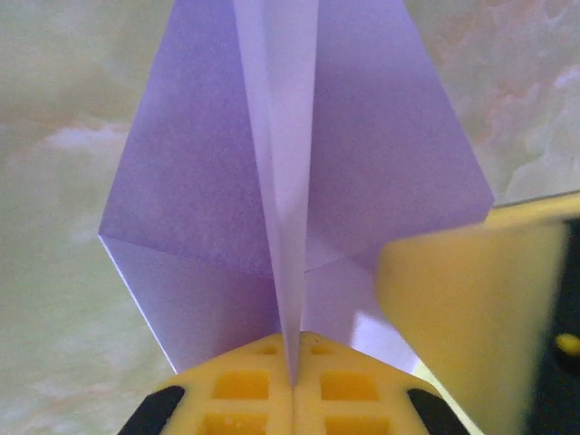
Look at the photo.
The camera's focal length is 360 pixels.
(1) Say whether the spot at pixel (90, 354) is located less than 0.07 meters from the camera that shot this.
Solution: No
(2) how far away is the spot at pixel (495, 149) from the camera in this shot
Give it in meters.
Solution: 0.135
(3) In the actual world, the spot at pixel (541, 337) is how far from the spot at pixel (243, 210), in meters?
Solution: 0.071
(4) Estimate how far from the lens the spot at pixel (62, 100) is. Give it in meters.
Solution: 0.080
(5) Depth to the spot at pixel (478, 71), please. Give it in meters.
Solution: 0.127
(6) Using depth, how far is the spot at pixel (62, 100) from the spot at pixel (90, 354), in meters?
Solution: 0.061
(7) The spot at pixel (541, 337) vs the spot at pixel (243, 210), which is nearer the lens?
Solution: spot at pixel (541, 337)
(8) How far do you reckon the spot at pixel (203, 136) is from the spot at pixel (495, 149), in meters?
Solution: 0.109
